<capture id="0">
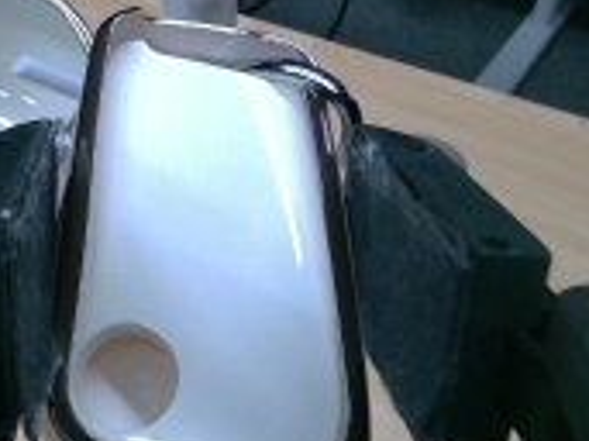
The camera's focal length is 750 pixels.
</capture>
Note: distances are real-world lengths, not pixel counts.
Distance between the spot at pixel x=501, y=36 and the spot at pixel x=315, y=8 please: 0.395 meters
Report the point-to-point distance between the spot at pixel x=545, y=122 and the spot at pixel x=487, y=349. 0.406 meters
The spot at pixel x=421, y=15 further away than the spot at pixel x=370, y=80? yes
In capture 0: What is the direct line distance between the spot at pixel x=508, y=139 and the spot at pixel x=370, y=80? 0.088 meters
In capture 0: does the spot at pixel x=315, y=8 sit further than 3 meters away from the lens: no
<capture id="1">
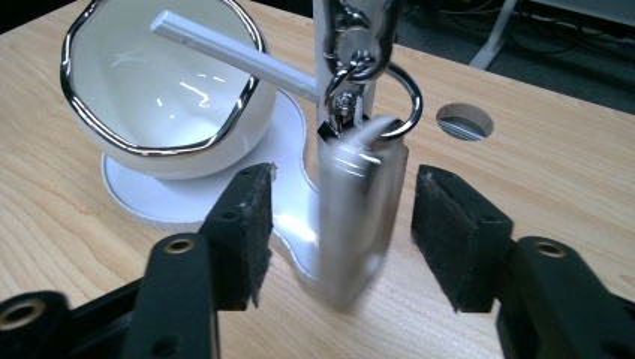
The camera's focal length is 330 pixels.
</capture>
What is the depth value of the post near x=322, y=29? 0.086 meters
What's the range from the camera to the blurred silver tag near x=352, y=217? 0.120 meters
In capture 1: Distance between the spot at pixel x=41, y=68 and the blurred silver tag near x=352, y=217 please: 0.436 meters
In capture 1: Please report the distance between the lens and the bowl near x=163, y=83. 0.256 meters
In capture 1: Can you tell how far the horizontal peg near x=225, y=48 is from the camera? 0.094 meters
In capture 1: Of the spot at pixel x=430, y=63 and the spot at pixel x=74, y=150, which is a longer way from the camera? the spot at pixel x=430, y=63
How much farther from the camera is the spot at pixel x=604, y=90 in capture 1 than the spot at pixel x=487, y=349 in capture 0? 1.189 meters
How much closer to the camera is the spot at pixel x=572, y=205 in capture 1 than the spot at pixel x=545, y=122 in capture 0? 0.226 meters
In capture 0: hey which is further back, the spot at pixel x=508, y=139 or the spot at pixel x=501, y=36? the spot at pixel x=501, y=36
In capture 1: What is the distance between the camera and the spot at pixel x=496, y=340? 0.185 meters
